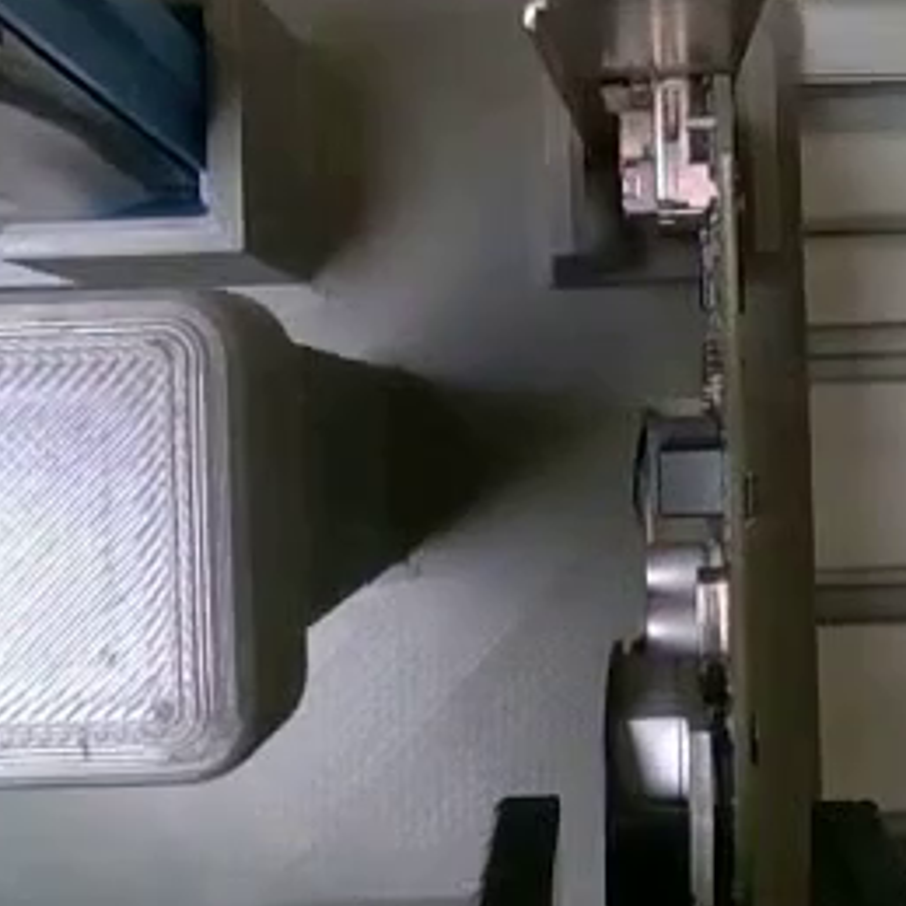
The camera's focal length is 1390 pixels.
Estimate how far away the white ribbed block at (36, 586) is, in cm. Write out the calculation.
Physical size ≈ 2.8 cm
Opposite edges: (30, 292), (41, 786)
Size in pixels = √((41 - 30)² + (786 - 292)²) = 494 px
Depth = focal length · physical size / size in pixels = 1390 · 2.8 / 494 = 7.9 cm
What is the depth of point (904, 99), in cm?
22.2
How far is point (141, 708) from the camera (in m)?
0.08
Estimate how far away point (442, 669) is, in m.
0.21
